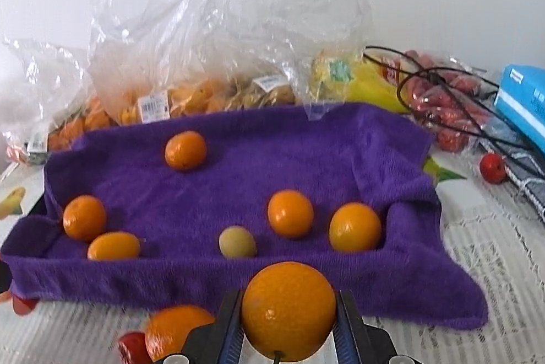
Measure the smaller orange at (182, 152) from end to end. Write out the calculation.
Actual size: about 4.2 cm
Opposite edges: (165, 158), (206, 144)
Apparent size = sqrt((206 - 165)^2 + (158 - 144)^2) = 43 px
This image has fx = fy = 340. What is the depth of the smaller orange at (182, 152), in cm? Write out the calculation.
Depth = focal length * actual size / apparent size = 340 * 4.2 / 43 = 33.2 cm
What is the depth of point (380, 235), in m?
0.21
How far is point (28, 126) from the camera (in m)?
0.36
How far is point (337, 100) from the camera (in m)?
0.33
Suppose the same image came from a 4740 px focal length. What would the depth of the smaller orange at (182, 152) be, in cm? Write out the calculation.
Depth = focal length * actual size / apparent size = 4740 * 4.2 / 43 = 463.0 cm
